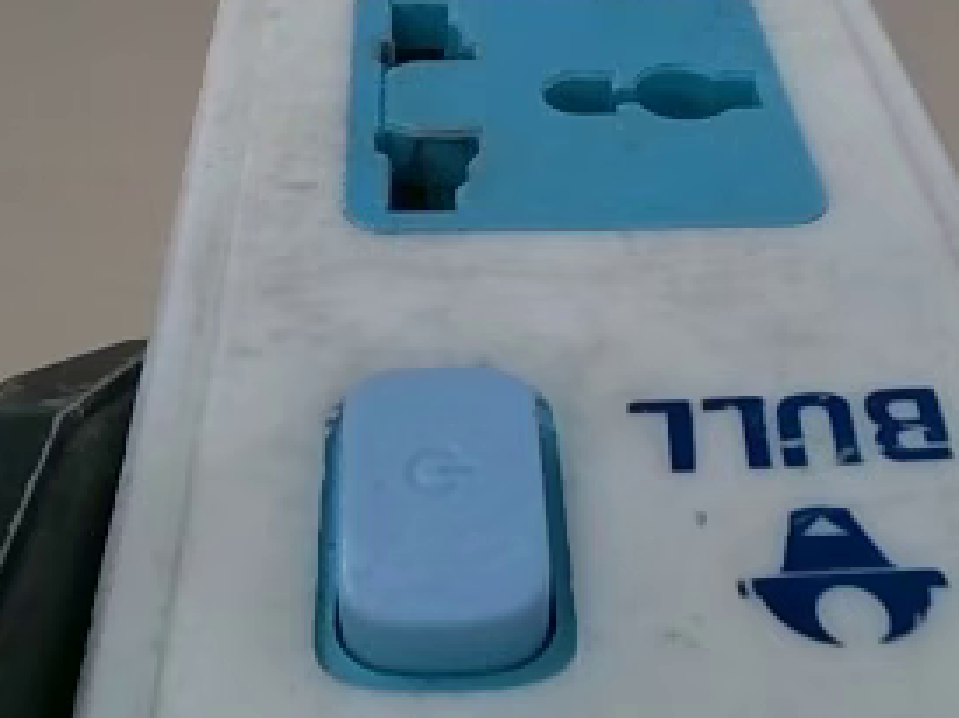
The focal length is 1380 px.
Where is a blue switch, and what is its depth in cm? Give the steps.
Position in the image: (442, 499)
Endpoints: (444, 369), (444, 684)
Apparent size = 684 - 369 = 315 px
Real size: about 1.6 cm
Distance from the camera = focal length * real size / apparent size = 1380 * 1.6 / 315 = 7.0 cm
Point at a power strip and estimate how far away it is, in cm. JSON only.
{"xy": [631, 586], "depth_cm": 6.8}
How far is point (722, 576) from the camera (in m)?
0.07
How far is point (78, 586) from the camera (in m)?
0.07
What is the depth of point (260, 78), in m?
0.10
